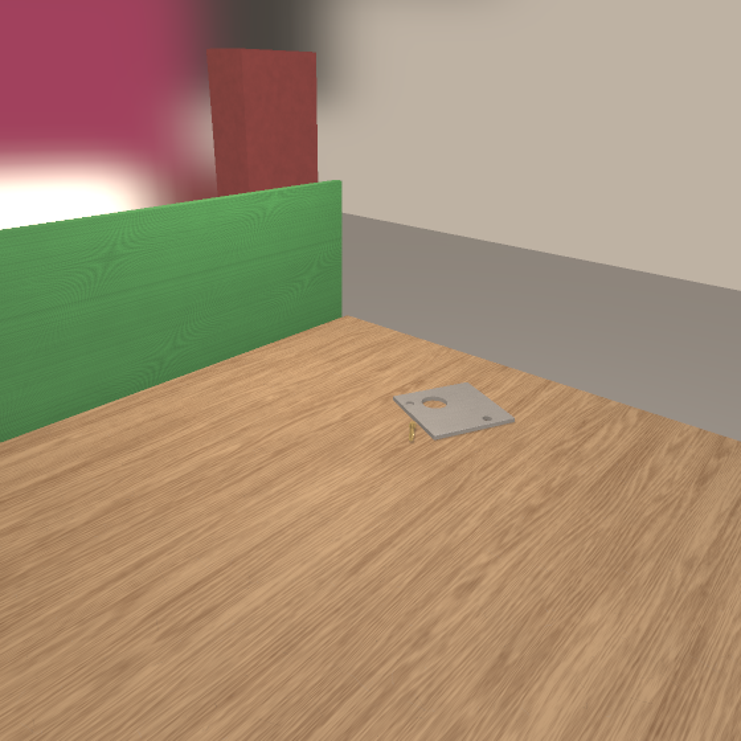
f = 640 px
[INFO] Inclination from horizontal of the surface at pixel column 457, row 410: 0 degrees
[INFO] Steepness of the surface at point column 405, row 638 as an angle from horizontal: 0 degrees
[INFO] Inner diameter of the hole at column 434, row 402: 47 mm
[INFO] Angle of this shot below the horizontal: 25 degrees
